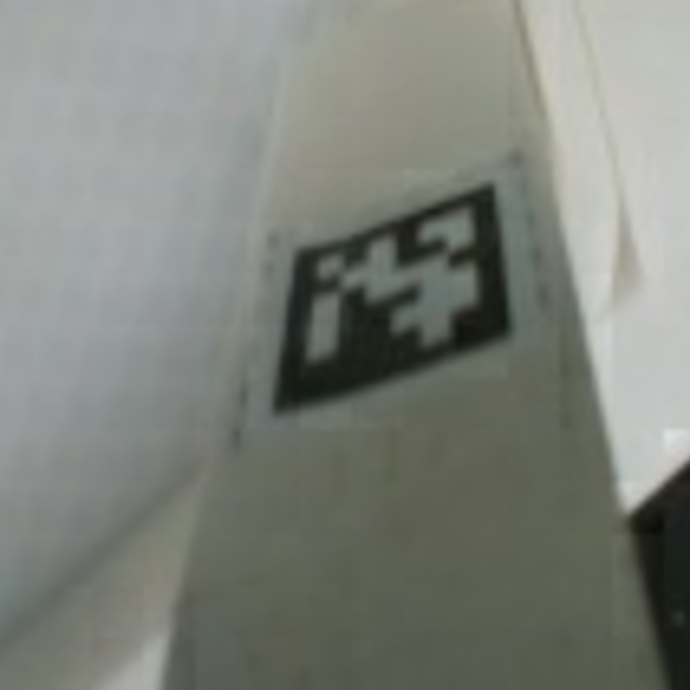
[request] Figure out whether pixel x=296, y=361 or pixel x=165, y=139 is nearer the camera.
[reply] That's pixel x=296, y=361.
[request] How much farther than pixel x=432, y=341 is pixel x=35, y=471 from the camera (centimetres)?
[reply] 9.4 centimeters farther.
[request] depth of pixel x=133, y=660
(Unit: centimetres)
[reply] Pixel x=133, y=660 sits about 16.3 centimeters away.
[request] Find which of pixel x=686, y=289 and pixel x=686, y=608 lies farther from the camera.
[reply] The more distant is pixel x=686, y=608.
